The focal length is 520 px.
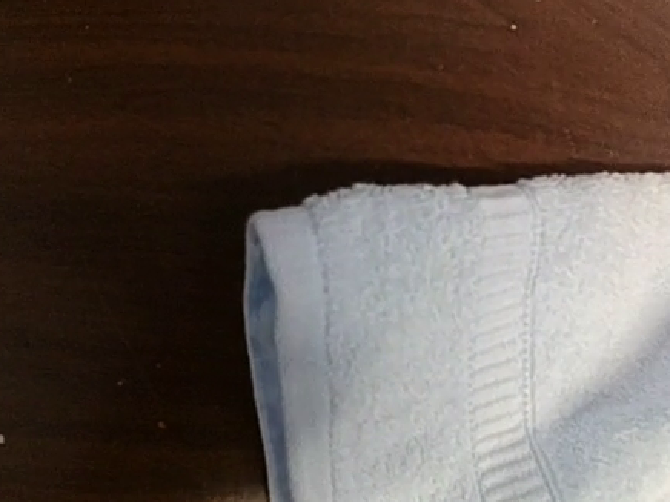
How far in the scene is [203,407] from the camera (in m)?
0.138

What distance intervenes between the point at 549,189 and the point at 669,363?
0.293 ft

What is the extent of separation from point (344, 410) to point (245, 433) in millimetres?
30

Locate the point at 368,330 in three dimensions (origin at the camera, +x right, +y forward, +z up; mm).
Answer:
(9, 142, -22)

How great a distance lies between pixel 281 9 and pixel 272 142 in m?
0.043

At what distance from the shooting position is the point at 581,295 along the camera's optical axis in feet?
0.532

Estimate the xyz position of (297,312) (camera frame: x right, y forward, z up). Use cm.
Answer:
(-1.0, 13.4, -1.6)

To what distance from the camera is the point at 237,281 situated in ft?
0.466

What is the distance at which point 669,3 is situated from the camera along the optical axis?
193mm

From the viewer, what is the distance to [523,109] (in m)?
0.167

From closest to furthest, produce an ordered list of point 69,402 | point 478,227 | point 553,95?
point 69,402, point 478,227, point 553,95

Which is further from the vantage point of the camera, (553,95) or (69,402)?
(553,95)

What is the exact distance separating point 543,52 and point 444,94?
0.157 feet

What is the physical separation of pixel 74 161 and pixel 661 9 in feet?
0.815

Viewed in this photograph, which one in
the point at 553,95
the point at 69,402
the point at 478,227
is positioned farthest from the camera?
the point at 553,95

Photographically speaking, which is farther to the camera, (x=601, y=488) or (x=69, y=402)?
(x=601, y=488)

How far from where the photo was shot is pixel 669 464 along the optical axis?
0.164 metres

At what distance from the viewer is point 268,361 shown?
13.4 centimetres

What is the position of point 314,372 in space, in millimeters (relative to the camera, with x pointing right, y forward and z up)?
(-6, 137, -33)

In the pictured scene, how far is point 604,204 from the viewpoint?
0.167 metres

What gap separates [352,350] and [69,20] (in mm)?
129

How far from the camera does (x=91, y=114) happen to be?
0.133 m
